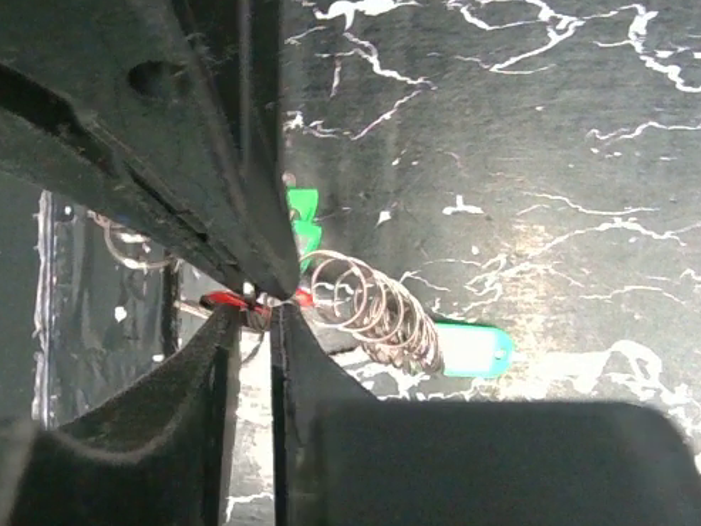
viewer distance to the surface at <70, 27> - 0.064 metres
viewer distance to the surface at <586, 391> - 0.279 metres
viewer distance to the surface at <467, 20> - 0.279 metres
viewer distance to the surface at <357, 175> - 0.286 metres
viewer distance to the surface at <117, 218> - 0.111 metres
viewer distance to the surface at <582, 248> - 0.278 metres
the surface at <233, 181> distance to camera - 0.110 metres
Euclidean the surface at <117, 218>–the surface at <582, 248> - 0.220 metres
